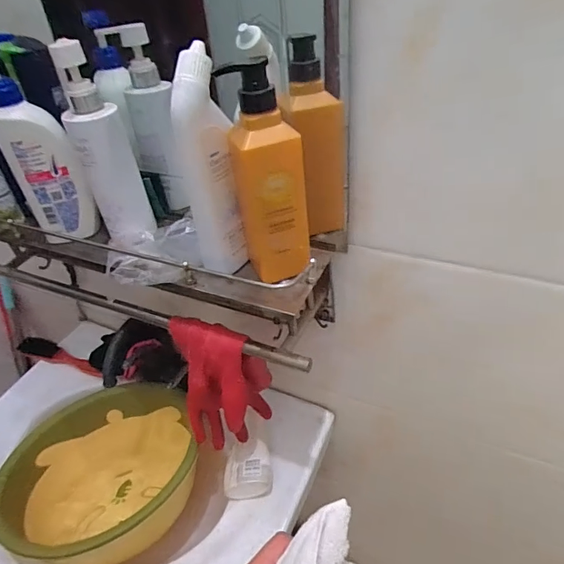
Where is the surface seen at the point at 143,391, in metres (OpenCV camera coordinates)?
(-0.281, 0.222, 0.882)

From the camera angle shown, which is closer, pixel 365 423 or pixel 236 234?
pixel 236 234

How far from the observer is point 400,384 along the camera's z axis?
0.84 meters

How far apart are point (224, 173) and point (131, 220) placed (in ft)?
0.61

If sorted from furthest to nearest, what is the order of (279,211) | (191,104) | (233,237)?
(233,237) → (279,211) → (191,104)

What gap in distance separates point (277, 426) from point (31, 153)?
54.3 cm

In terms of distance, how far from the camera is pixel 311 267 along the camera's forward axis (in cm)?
47.8

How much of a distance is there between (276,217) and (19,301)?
2.972 feet

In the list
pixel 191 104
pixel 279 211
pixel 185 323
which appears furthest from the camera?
pixel 185 323

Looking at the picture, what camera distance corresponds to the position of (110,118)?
0.50 m

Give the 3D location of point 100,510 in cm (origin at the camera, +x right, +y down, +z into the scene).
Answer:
(-31.7, 39.9, 76.0)

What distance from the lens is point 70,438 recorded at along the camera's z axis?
81.4 cm

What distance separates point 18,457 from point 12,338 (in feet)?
1.51

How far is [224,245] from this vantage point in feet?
1.61

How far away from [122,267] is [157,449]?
48.1cm

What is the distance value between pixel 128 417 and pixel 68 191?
0.48 meters

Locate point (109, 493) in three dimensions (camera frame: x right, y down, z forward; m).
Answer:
(-0.315, 0.385, 0.794)

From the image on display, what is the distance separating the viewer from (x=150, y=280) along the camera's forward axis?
20.47 inches

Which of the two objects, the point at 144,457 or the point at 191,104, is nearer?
the point at 191,104

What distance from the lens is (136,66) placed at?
0.56 m

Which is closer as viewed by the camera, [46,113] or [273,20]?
[46,113]

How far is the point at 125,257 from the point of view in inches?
21.55

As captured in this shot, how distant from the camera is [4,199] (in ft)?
2.12
